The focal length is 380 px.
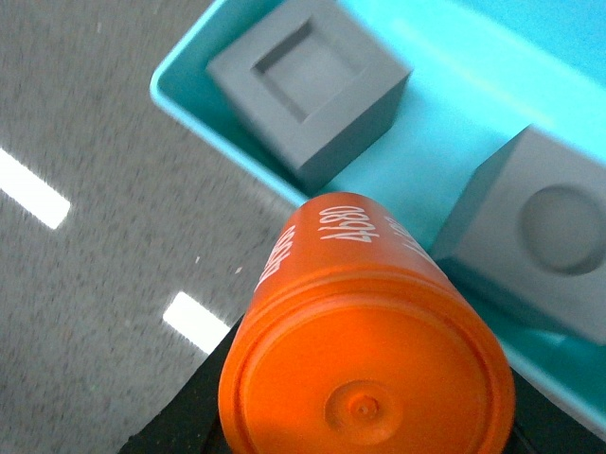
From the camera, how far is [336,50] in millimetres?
236

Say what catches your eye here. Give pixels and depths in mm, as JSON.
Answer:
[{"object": "orange cylinder", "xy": [369, 378], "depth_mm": 58}]

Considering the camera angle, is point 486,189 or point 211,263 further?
point 211,263

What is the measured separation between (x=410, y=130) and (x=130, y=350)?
0.919 feet

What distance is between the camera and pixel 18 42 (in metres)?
0.345

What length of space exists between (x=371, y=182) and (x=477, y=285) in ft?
0.364

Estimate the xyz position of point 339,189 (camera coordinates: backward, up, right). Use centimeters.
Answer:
(-29.6, 3.3, 2.8)

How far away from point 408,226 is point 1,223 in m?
0.340

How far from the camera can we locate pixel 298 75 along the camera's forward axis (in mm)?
242

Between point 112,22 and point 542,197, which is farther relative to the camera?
point 112,22

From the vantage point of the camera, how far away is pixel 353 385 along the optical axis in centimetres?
5.8

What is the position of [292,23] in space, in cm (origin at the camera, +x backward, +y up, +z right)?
(-23.5, 13.1, -0.7)

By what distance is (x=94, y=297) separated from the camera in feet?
0.992

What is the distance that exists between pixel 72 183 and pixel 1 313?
121mm

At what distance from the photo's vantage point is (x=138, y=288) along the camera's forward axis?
0.986ft

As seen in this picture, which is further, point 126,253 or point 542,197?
point 126,253

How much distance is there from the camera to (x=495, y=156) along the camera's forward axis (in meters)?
0.245

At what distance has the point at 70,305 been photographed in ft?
0.993
